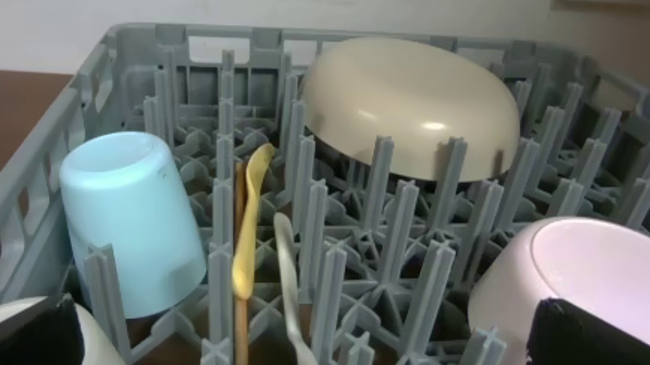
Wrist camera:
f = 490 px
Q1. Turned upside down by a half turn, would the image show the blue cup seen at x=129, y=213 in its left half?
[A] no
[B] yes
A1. A

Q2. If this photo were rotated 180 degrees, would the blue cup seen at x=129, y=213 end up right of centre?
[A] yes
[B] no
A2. A

